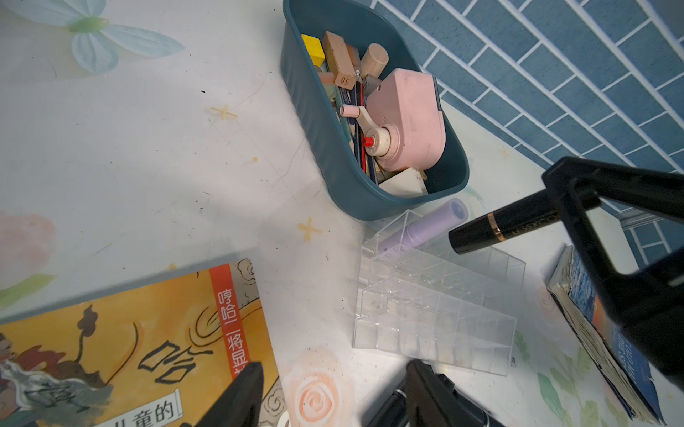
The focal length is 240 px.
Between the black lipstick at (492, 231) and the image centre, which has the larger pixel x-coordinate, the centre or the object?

The object.

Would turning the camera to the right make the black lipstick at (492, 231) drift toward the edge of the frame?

No.

